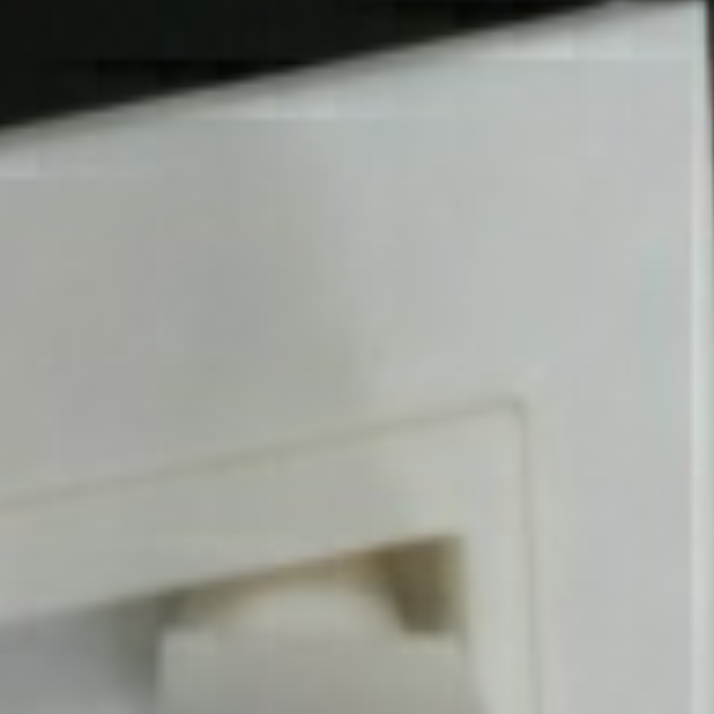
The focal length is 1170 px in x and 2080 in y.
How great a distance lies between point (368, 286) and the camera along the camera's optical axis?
0.394 ft

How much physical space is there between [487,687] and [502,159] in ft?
0.102

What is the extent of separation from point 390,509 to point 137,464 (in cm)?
2.6

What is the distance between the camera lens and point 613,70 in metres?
0.120

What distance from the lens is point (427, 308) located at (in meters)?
0.121

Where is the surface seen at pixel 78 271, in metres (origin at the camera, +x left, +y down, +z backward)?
(0.028, -0.005, -0.117)

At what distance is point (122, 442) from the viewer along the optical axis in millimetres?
119

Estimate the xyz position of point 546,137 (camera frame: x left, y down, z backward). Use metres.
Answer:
(-0.019, -0.013, -0.120)

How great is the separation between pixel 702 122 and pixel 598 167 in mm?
11

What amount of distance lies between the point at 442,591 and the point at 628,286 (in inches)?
1.03

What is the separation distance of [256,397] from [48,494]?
2.2 cm

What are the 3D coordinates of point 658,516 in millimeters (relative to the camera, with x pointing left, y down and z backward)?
(-31, 9, -124)

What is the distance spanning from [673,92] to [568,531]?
0.089 feet

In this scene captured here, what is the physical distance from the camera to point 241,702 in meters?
0.115

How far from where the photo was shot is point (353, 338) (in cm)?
12.0

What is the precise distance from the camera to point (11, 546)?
0.119 metres

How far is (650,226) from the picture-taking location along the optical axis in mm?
122

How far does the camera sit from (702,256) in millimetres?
123
